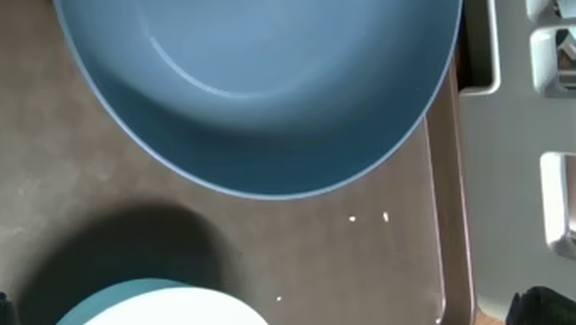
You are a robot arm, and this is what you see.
By how much does the camera's distance to the spot at (524,234) exceed its distance to the spot at (391,58)? Answer in centimetres. Use a full sentence. -> Relative to the camera, the spot at (524,234) is deeper than the spot at (391,58) by 5.2 centimetres.
Along the optical axis, what's the offset from the spot at (218,134) to the spot at (380,188)? Answer in centimetres. Use a full sentence. -> The camera's distance to the spot at (380,188) is greater than its distance to the spot at (218,134) by 6.9 centimetres.
Compute the depth of the spot at (546,0) in camera coordinates. Answer in centimetres. Use a full sentence. -> The photo places the spot at (546,0) at a depth of 29.9 centimetres.
depth of the spot at (112,324)
Answer in centimetres. Use a full sentence. -> The camera is separated from the spot at (112,324) by 21.3 centimetres.
How far does the spot at (308,214) lie from the point of view of this shot? Answer in centimetres. Use a full sentence. -> The range from the camera to the spot at (308,214) is 30.9 centimetres.
